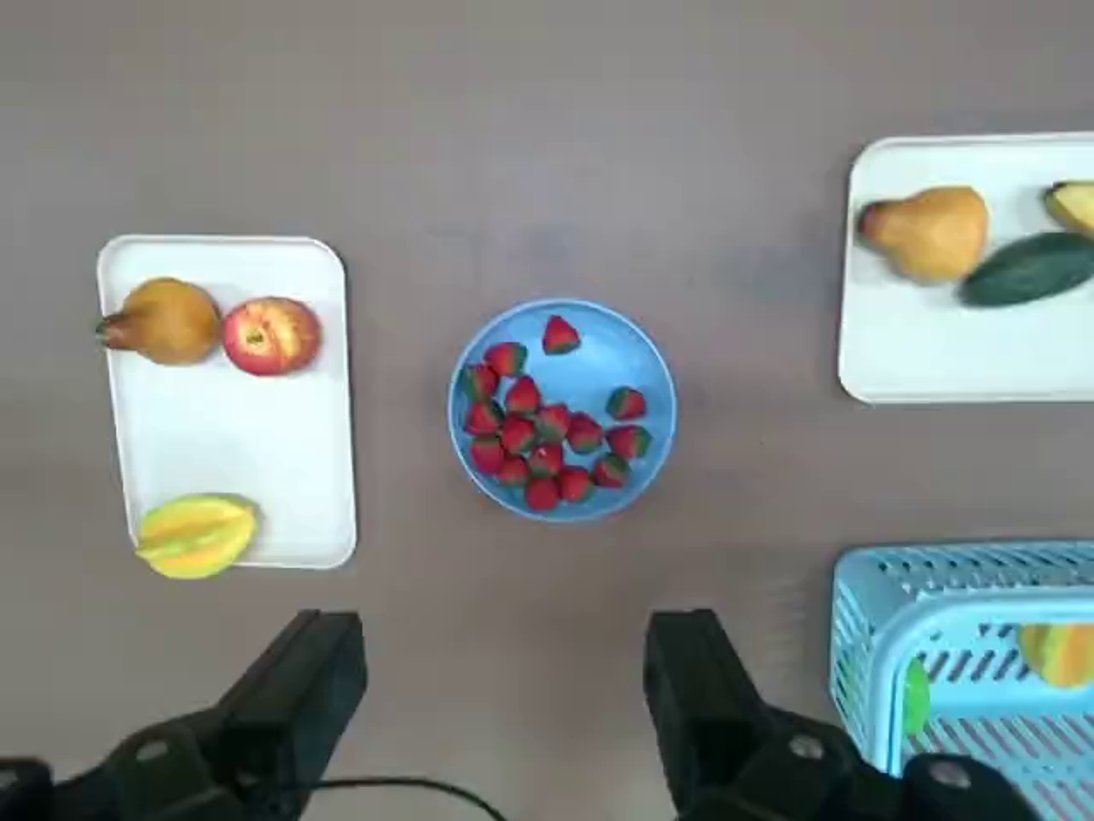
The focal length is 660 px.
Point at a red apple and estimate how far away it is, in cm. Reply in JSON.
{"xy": [270, 337], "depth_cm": 54.1}
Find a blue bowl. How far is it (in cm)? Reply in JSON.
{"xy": [614, 351], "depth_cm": 58.5}
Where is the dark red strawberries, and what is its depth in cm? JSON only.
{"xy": [544, 438], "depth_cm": 58.4}
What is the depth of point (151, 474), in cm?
62.7
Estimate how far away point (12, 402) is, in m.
0.618
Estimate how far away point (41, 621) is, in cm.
66.6
